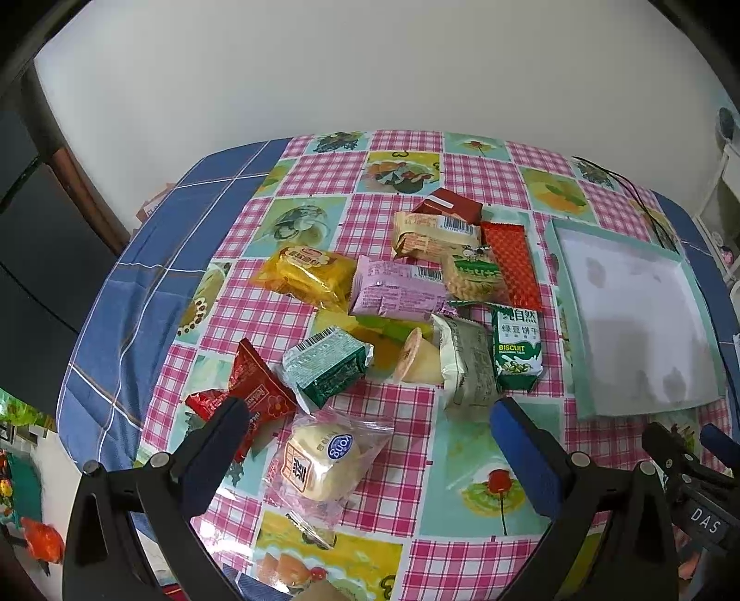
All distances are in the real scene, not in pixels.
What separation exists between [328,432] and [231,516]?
0.136 m

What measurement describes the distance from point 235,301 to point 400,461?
0.780ft

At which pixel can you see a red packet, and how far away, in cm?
(252,395), 19.9 cm

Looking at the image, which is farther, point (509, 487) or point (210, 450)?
point (509, 487)

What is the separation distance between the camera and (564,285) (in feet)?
0.790

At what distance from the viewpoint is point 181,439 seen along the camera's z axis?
21.9cm

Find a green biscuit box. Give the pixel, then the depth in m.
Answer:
(516, 349), 0.206 m

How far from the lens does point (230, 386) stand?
194 millimetres

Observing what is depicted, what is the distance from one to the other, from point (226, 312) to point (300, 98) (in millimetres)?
454

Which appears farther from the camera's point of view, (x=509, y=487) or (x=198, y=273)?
(x=198, y=273)

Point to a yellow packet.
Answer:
(305, 275)

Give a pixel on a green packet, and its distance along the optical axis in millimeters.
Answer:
(329, 368), 195 millimeters

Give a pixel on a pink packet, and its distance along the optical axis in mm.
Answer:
(398,291), 230 mm

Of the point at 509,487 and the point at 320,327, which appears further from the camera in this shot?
the point at 320,327

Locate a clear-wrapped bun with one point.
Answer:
[324,460]

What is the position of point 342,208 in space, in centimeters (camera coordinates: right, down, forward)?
(-3.5, -14.2, 35.2)

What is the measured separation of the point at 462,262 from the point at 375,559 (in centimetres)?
24.9

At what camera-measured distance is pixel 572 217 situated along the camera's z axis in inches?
12.13

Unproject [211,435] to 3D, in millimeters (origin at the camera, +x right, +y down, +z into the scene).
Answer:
(-50, 37, 75)

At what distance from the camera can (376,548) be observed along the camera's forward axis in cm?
15.9

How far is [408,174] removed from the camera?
37.4 centimetres

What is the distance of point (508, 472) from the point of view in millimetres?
179

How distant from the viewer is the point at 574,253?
27.8 cm
